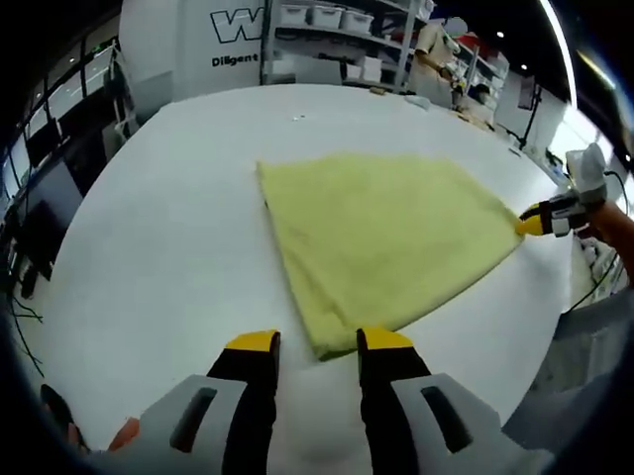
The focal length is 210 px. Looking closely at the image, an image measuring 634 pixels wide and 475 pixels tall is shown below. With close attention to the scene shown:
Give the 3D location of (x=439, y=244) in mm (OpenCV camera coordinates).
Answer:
(116, 8, 185)

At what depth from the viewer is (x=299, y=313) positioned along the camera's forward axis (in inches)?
5.48

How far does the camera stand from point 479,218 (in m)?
0.235

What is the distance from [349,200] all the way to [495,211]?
25.9 centimetres

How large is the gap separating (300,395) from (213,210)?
186 millimetres

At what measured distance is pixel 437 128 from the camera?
1.819 feet

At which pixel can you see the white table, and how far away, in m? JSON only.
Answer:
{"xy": [168, 257], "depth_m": 0.153}

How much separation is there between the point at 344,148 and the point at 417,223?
0.580 feet

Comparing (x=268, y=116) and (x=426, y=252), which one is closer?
(x=426, y=252)

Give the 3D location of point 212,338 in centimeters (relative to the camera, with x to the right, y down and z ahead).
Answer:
(-7.5, 7.0, 11.8)

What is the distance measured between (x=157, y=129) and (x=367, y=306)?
643 millimetres

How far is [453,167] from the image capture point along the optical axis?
1.074 feet

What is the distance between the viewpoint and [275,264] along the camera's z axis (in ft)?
0.537

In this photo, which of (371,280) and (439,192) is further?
(439,192)

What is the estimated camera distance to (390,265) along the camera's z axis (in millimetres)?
163

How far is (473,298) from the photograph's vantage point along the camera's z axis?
15.6 centimetres

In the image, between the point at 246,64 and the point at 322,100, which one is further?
the point at 246,64

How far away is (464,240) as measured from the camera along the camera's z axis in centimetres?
19.5

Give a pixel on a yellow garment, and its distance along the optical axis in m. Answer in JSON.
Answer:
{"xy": [386, 237], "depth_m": 0.185}
